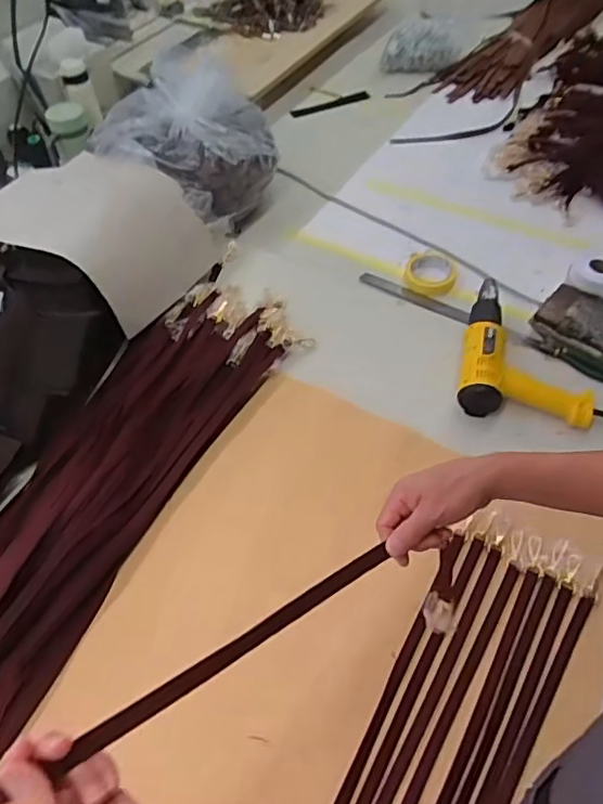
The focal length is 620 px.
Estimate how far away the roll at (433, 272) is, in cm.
120.0
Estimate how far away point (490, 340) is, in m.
0.971
